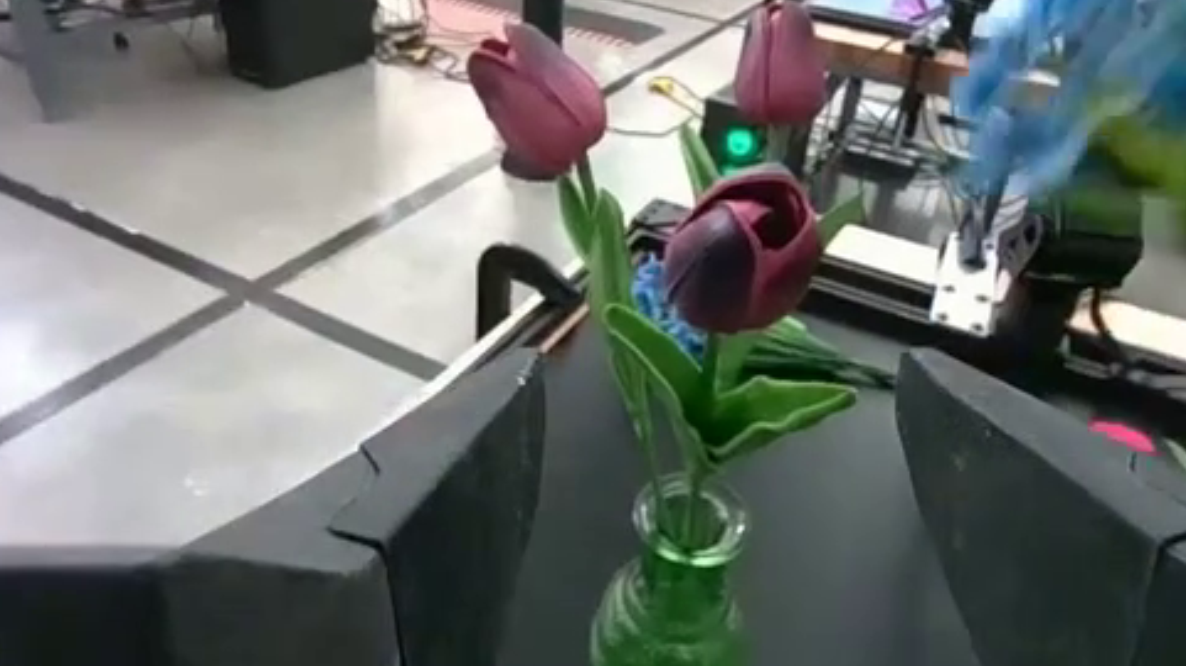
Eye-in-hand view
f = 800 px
Can I get the width of the pink-red tulip at pixel (541, 97)? 44 mm.
Is the pink-red tulip at pixel (541, 97) farther from the camera than the green vase at pixel (666, 622), or is it the other way around? The green vase.
